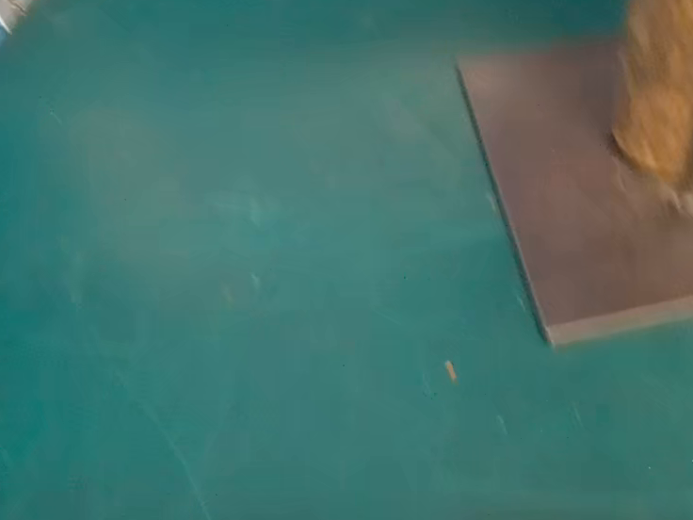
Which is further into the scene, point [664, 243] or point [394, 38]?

point [394, 38]

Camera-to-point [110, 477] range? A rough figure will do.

0.19 metres

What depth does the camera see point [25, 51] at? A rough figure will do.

0.36 metres

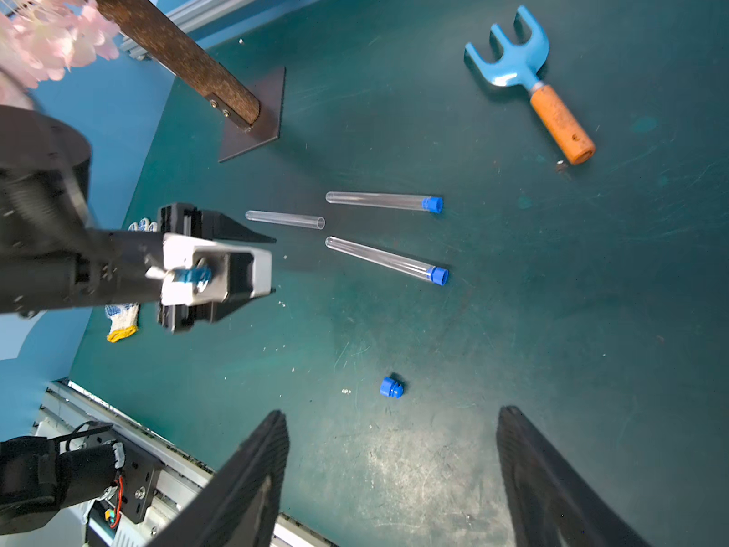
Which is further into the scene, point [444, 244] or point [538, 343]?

point [444, 244]

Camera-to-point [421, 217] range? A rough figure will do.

0.34 metres

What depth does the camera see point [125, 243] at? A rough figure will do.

0.25 metres

